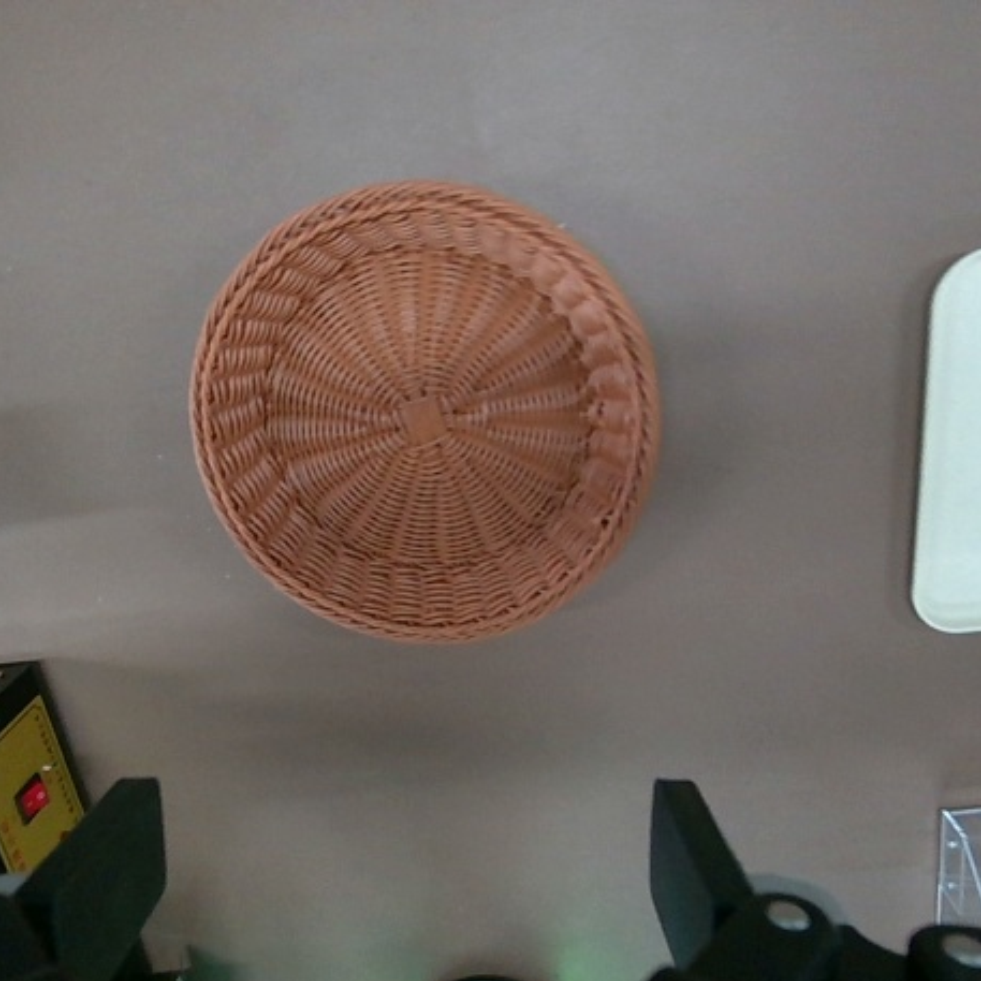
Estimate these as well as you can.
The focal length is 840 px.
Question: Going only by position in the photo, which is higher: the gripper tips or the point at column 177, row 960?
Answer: The gripper tips.

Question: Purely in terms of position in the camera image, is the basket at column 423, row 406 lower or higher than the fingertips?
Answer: Higher.

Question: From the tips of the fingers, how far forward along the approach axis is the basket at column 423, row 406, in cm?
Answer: 40.7 centimeters.

